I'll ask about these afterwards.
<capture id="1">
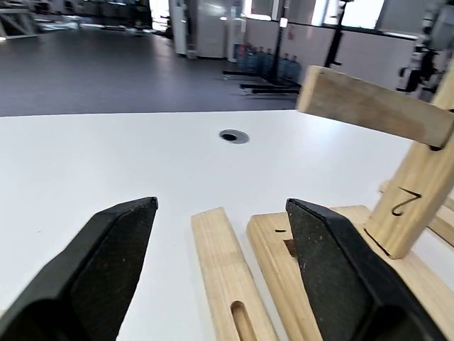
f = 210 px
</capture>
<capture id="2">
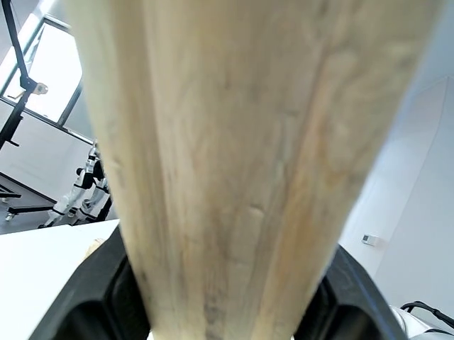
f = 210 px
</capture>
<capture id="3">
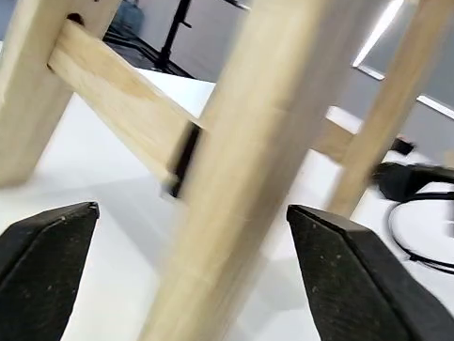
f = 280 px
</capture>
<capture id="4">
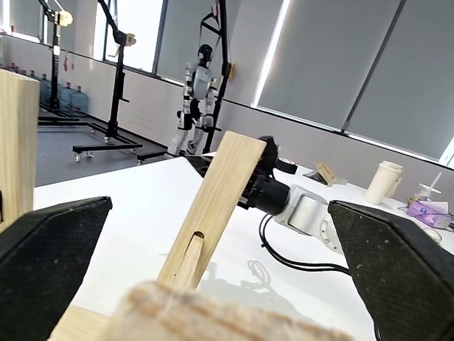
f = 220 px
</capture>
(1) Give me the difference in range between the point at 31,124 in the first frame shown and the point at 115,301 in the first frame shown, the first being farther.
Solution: 0.299 metres, approximately.
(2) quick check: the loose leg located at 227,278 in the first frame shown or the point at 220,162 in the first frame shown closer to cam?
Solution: The loose leg located at 227,278 in the first frame shown is closer to the camera.
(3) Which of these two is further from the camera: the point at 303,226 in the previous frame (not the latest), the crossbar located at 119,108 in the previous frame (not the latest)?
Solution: the crossbar located at 119,108 in the previous frame (not the latest)
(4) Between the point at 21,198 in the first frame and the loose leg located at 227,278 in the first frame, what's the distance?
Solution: 0.245 metres
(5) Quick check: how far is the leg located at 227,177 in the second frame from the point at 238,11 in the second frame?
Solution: Looks like 0.028 metres.
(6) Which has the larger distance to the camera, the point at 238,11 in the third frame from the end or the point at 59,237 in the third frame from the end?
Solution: The point at 59,237 in the third frame from the end is more distant.
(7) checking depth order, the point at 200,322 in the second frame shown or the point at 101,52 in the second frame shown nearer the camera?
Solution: The point at 101,52 in the second frame shown, it seems.
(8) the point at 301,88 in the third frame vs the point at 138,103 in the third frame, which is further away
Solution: The farther one is the point at 138,103 in the third frame.
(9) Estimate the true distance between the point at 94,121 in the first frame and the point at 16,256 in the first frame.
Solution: Looks like 0.281 metres.
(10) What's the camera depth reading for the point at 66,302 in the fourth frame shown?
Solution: I'd estimate 0.069 metres.
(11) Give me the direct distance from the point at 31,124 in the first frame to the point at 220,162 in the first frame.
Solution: About 0.330 metres.
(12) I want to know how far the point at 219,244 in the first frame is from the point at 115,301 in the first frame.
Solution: Estimated: 0.129 metres.
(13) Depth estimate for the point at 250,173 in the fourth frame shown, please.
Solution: The depth is 0.180 metres.
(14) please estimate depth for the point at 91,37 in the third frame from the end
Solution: 0.037 metres, roughly.
